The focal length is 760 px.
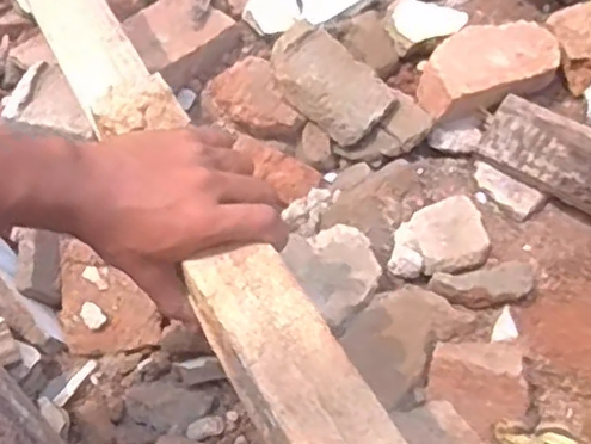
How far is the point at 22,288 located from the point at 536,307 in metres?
0.45

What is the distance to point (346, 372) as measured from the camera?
421 millimetres

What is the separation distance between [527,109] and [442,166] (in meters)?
0.09

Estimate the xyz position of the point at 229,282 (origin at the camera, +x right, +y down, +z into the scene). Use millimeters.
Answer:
(-39, 36, 450)

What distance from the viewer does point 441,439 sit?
0.60 m

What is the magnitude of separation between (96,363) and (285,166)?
0.25 metres

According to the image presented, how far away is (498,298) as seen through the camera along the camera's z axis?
2.192 feet

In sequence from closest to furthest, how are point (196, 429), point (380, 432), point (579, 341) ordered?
point (380, 432), point (196, 429), point (579, 341)

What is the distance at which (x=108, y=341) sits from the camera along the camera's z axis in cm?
63.7

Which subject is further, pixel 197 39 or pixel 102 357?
pixel 197 39

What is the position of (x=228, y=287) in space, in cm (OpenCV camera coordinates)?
(-4.0, 3.9, 44.8)

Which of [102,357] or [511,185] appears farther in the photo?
[511,185]

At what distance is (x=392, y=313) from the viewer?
25.22 inches

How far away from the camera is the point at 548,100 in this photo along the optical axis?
2.589 ft

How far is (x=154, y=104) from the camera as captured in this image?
0.52 meters

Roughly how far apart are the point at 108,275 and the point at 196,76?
0.796 ft

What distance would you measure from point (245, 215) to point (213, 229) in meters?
0.02

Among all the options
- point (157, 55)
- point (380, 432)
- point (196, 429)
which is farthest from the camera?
point (157, 55)

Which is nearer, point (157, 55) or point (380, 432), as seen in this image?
point (380, 432)

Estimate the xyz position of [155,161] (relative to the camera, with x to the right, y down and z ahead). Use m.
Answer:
(-0.084, -0.036, 0.455)

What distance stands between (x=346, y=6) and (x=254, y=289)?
45.5 centimetres

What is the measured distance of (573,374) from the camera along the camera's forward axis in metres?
0.67

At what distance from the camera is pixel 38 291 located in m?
0.65
